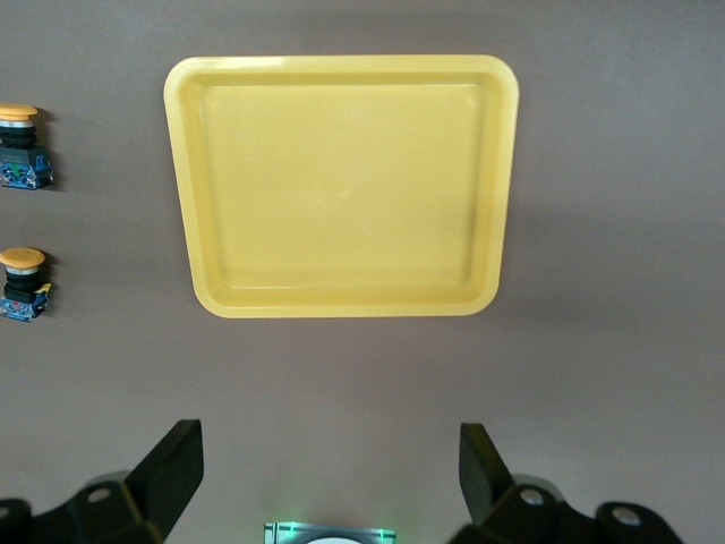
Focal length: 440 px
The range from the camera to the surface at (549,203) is 47 centimeters.
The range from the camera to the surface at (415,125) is 44 centimeters.
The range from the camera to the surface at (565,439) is 59 centimeters.
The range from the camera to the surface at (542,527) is 9 centimeters.
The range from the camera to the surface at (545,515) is 10 centimeters.
